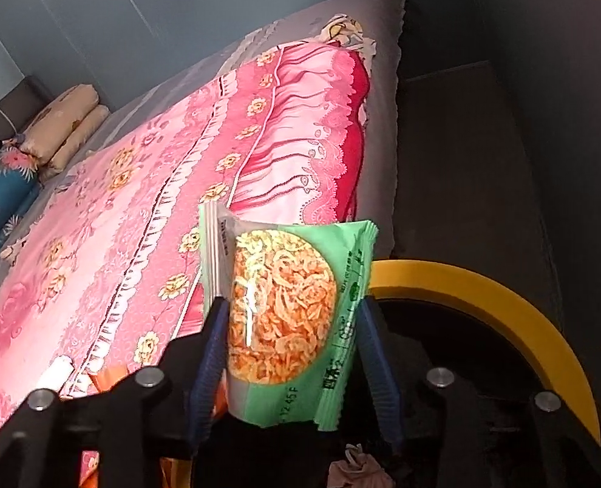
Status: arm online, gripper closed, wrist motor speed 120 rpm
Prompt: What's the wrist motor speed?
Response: 120 rpm

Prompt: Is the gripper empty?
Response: No, it's holding a packet.

Prompt: Farther one, the green packet @ (285, 320) or the surface at (159, 156)?
Response: The surface at (159, 156)

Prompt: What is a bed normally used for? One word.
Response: Sleeping

Prompt: what's the real distance the green packet @ (285, 320) to the pink flowered cover @ (122, 230)
No need to be exact.
Response: Around 68 cm

Prompt: In three-dimensional space, how far apart are the surface at (139, 139) and the surface at (416, 67)? No need to be exact.
Response: Around 121 cm

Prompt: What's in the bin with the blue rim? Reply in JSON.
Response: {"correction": "The bin's rim is yellow, not blue", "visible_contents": "a crumpled pale pinkish item"}

